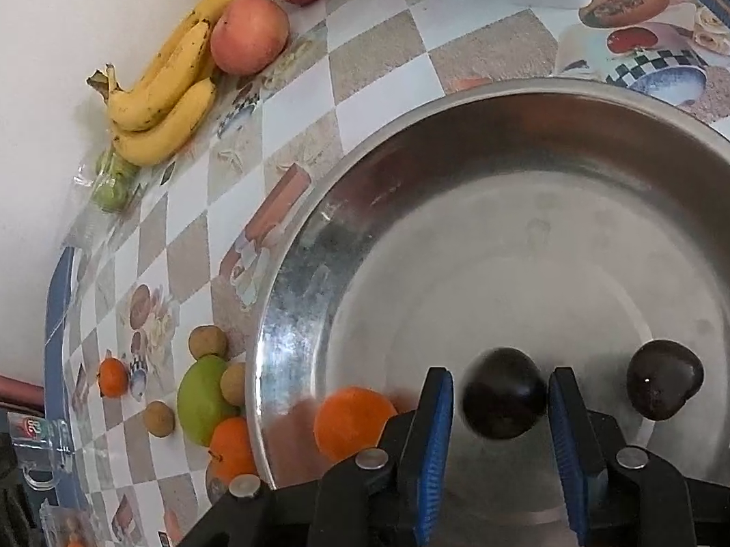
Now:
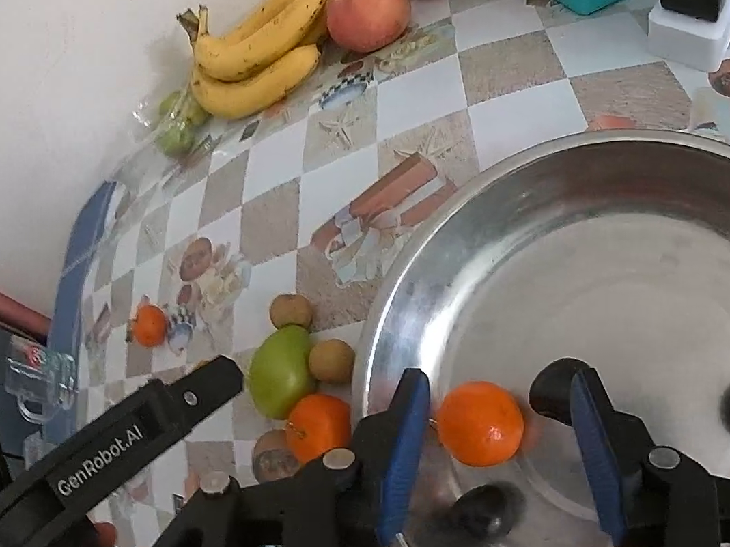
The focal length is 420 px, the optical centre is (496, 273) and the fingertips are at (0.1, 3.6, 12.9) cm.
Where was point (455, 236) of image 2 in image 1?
[315, 241]
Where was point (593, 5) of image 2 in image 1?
out of view
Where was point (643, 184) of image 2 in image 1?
[498, 145]
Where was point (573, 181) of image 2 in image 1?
[424, 157]
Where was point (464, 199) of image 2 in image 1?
[317, 200]
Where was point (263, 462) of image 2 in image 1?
[214, 488]
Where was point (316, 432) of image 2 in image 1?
[229, 455]
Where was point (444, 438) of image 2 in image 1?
[323, 449]
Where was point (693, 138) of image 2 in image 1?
[546, 82]
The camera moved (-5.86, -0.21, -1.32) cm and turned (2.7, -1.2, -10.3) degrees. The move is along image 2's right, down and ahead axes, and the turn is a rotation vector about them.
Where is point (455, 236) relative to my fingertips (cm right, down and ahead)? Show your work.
In image 1: (315, 241)
Lens distortion: too large to triangulate
Estimated depth ≈ 19.7 cm
Right of the camera = (x - centre x) × depth / focal length = (455 - 496) × 19.7 / 420 = -1.9 cm
Down from the camera = (y - centre y) × depth / focal length = (236 - 273) × 19.7 / 420 = -1.7 cm
From the fingertips = (right, down, depth) - fingertips = (-1.9, -1.7, 19.7) - (0.1, 3.6, 12.9) = (-2.0, -5.3, 6.8) cm
Between the fingers? no
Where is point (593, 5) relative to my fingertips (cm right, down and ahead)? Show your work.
In image 1: out of view, so can't triangulate
Estimated depth ≈ 25.2 cm
Right of the camera ≈ 7.0 cm
Down from the camera ≈ -19.3 cm
From the fingertips = (right, down, depth) - fingertips = (7.0, -19.3, 25.2) - (0.1, 3.6, 12.9) = (6.9, -22.9, 12.3) cm
Between the fingers? no
